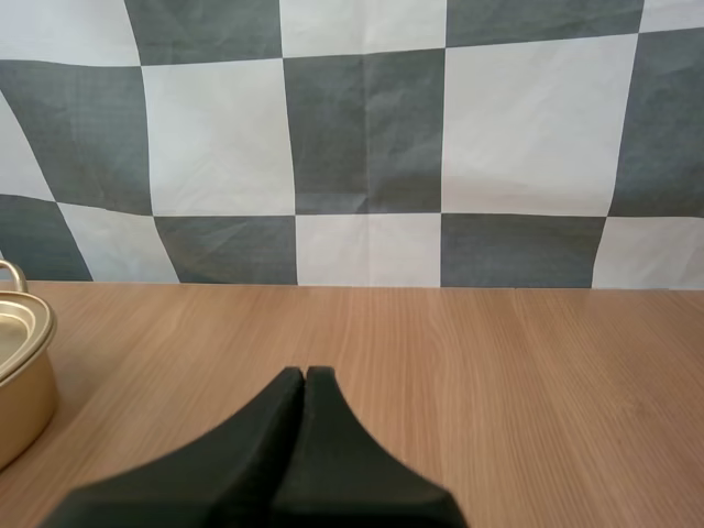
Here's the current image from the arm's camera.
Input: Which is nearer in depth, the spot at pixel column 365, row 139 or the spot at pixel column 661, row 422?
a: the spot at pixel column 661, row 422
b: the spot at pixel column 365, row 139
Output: a
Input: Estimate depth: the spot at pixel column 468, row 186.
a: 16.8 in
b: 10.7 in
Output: a
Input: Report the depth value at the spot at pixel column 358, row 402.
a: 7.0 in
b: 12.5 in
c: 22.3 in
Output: b
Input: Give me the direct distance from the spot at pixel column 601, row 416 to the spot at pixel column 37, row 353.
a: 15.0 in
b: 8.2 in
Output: a
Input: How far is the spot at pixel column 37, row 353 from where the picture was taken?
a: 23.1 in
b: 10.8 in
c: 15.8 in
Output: b
